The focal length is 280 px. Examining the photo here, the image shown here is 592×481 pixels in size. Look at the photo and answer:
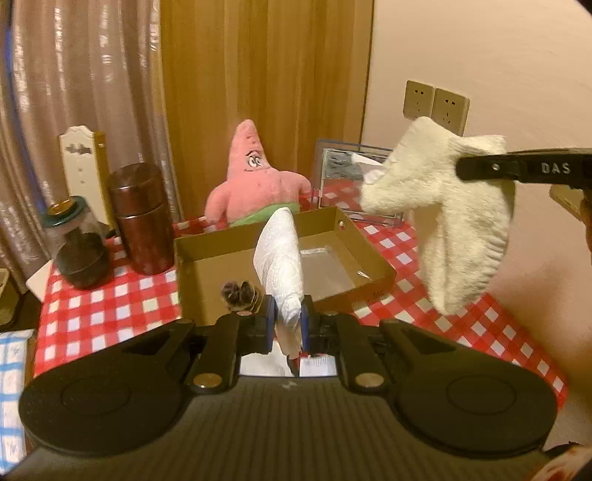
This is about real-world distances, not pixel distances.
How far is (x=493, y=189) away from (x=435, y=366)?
175mm

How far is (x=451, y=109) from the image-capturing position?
17.22 inches

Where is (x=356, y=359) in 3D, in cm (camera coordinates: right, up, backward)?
(1.9, -3.5, -6.9)

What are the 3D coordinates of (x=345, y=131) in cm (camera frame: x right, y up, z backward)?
(15.2, 27.4, -69.1)

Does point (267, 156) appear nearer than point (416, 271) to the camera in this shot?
No

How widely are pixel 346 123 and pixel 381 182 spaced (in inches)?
20.20

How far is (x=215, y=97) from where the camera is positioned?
50.3 centimetres

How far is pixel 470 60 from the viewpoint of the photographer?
0.354m

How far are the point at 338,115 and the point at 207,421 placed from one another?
2.336ft

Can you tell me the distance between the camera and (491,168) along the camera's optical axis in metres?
0.161

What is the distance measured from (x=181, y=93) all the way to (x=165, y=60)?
78mm

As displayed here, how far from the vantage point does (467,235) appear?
0.187 metres

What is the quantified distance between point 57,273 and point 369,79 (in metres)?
0.894

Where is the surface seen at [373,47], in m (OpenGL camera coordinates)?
(0.216, 0.478, -0.566)

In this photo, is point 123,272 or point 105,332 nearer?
point 105,332

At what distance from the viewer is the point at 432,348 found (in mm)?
74

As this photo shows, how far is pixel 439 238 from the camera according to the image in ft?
0.697

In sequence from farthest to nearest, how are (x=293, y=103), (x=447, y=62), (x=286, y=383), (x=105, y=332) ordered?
(x=293, y=103)
(x=447, y=62)
(x=105, y=332)
(x=286, y=383)

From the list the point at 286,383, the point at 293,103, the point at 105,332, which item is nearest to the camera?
the point at 286,383

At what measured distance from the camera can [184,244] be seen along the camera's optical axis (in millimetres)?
486

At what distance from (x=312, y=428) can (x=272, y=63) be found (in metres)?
0.613

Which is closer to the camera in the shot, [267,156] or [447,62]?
[447,62]

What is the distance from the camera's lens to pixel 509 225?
16.6 cm
